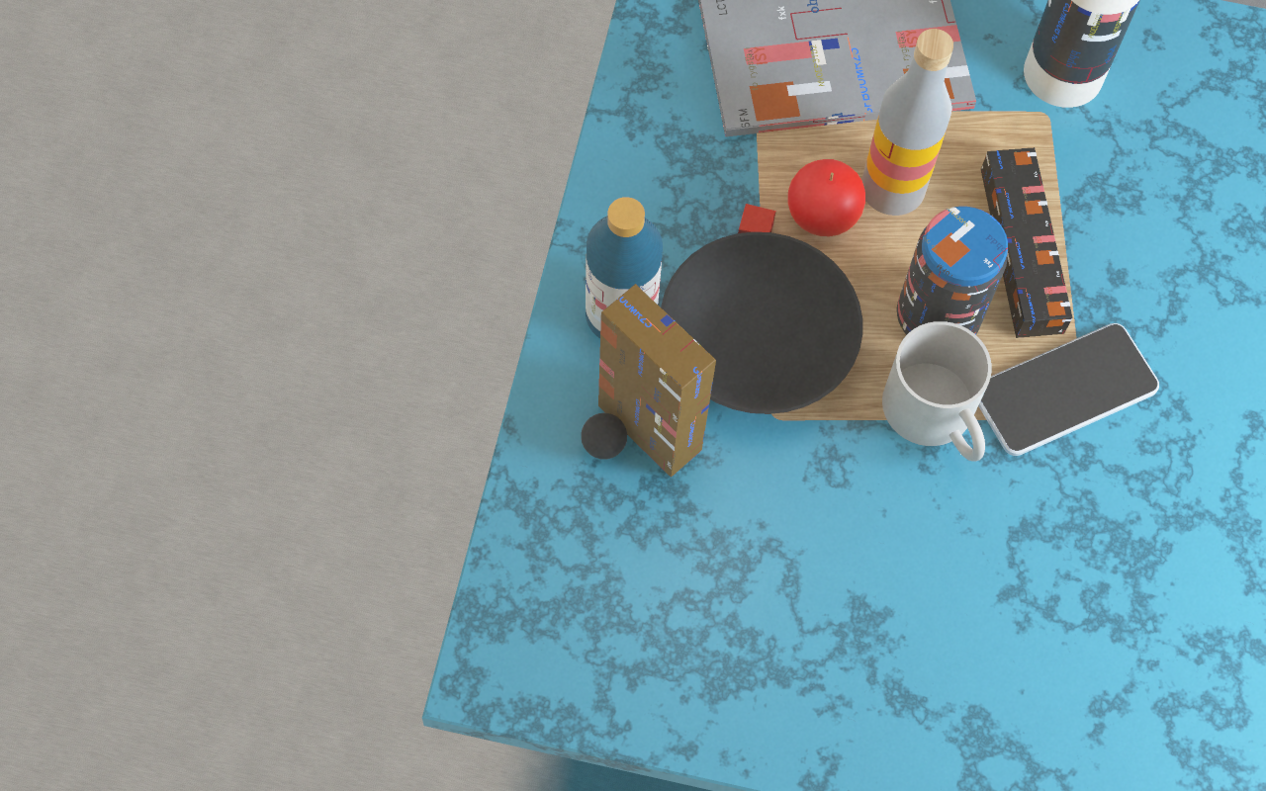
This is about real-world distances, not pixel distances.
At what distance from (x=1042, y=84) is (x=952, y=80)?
3.29 inches

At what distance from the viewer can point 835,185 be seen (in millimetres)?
1740

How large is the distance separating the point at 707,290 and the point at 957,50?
13.99 inches

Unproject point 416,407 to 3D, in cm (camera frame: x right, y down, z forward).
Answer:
(-27.3, 1.6, 248.0)

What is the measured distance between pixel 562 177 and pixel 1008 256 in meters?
0.983

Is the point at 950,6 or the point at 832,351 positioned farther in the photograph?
the point at 950,6

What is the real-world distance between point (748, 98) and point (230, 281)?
95.7 centimetres

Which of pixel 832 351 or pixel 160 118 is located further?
pixel 160 118

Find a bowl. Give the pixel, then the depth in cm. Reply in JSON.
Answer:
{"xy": [768, 319], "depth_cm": 175.1}

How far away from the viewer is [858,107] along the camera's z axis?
183.6 centimetres

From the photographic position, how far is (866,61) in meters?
1.857

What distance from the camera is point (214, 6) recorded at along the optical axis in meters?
2.720

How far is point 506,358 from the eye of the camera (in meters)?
2.512

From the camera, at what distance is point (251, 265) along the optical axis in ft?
8.388

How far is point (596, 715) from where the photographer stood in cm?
160.4

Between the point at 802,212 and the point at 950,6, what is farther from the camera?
the point at 950,6

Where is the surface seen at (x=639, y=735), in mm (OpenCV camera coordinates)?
(5, 276, 1598)

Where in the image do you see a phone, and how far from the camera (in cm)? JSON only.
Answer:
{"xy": [1066, 389], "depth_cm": 172.7}

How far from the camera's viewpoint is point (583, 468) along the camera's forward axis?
169.2 centimetres
